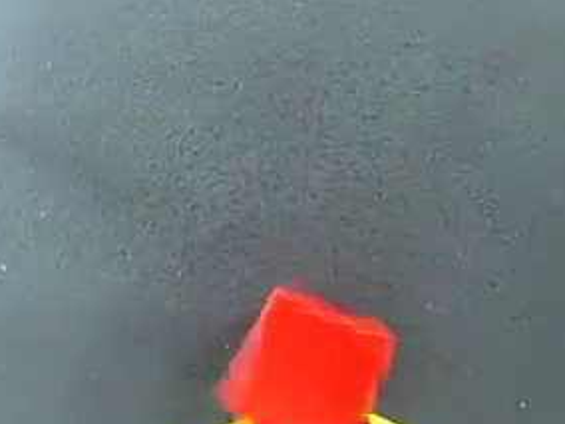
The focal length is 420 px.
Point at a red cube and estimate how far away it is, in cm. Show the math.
Position in the image: (307, 371)
Opposite edges: (242, 344), (375, 397)
Size in pixels = √((375 - 242)² + (397 - 344)²) = 143 px
Physical size ≈ 3.2 cm
Distance = focal length × physical size / size in pixels = 420 × 3.2 / 143 = 9.4 cm
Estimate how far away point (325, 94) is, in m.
0.12
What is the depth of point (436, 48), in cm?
11.7
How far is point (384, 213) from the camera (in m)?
0.12
